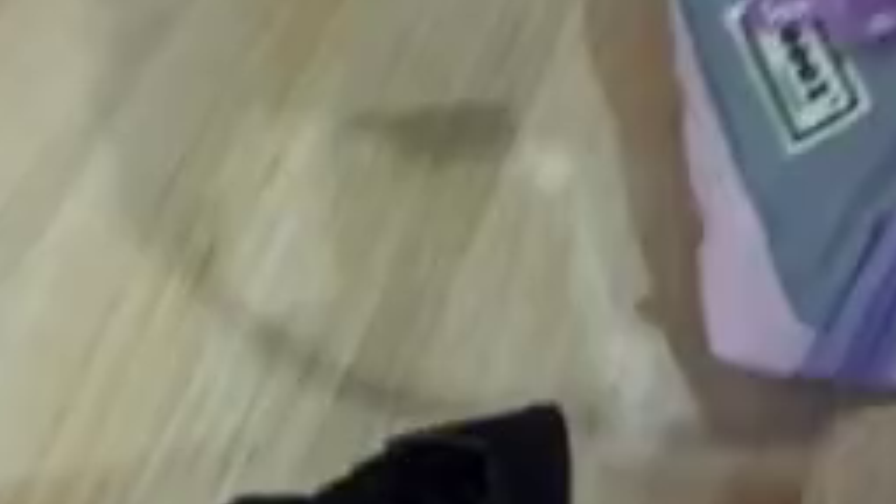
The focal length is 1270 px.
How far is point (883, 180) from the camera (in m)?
0.26
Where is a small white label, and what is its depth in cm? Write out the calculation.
Position in the image: (806, 78)
Edges: (758, 83), (833, 45)
Size in the image = sqrt((833 - 758)^2 + (83 - 45)^2) = 84 px
Actual size: about 1.8 cm
Distance from the camera = focal length * actual size / size in the image = 1270 * 1.8 / 84 = 27.2 cm
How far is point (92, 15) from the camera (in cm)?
32.0
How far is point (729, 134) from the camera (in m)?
0.29
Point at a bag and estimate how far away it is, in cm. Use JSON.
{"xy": [876, 33], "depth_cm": 26.3}
